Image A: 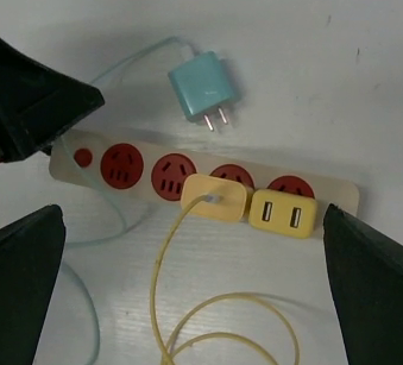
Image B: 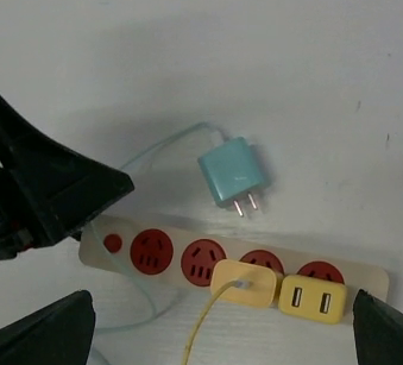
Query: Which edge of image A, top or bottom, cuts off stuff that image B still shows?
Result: Top.
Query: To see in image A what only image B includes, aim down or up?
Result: Up.
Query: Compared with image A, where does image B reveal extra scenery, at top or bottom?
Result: Top.
